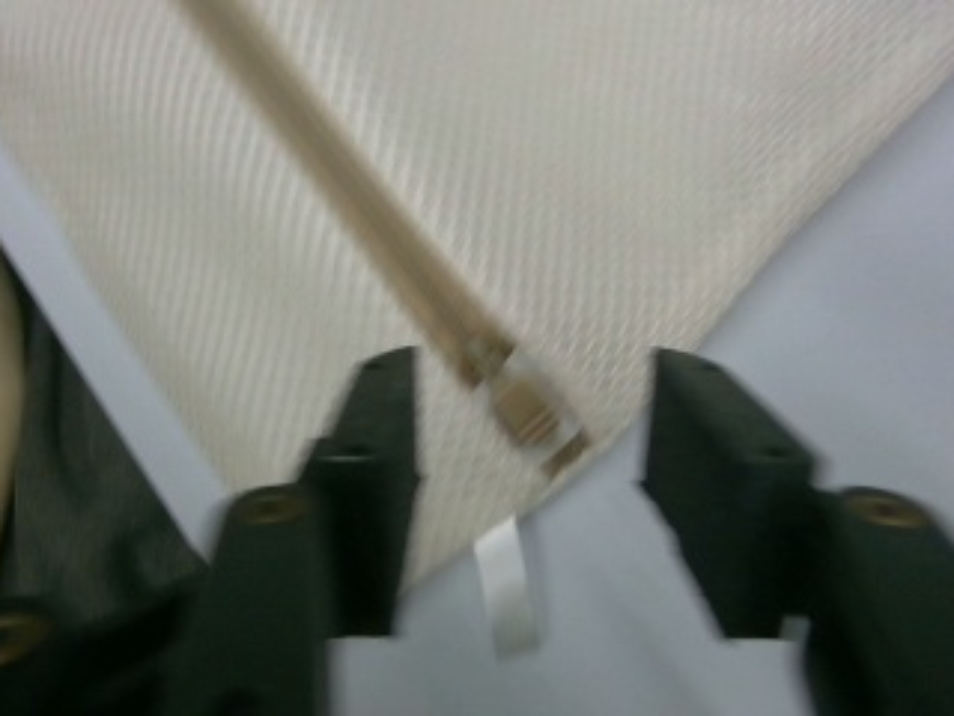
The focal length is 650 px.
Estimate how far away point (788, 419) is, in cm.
15.9
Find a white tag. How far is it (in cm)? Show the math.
Position in the image: (505, 586)
Endpoints: (496, 530), (519, 653)
Size in pixels = sqrt((519 - 496)^2 + (653 - 530)^2) = 125 px
Actual size: about 2.8 cm
Depth = focal length * actual size / size in pixels = 650 * 2.8 / 125 = 14.6 cm
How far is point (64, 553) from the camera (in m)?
0.204
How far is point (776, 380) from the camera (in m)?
0.161
